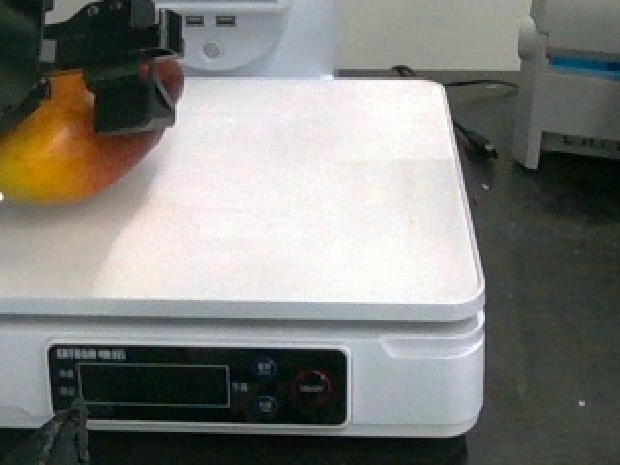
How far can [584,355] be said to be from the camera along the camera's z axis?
17.98 inches

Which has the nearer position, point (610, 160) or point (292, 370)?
point (292, 370)

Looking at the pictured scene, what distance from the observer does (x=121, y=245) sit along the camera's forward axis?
0.39 m

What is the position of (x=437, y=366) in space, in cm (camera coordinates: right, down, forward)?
(5.6, 5.9, 35.9)

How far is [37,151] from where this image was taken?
38.2cm

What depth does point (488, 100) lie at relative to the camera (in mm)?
785

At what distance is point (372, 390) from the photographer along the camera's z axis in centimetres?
36.2

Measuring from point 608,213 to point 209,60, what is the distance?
12.98 inches

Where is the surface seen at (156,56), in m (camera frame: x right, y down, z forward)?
(-0.068, -0.078, 0.369)

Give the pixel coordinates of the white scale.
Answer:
(282, 211)

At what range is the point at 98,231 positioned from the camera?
407 millimetres

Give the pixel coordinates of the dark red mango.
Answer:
(60, 160)

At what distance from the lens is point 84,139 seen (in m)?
0.39

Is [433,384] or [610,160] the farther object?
[610,160]

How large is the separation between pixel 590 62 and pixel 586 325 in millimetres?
225

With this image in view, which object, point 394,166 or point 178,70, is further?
point 394,166

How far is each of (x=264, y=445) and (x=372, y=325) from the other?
0.291ft

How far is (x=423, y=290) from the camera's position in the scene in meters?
0.36

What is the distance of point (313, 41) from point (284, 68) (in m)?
0.03
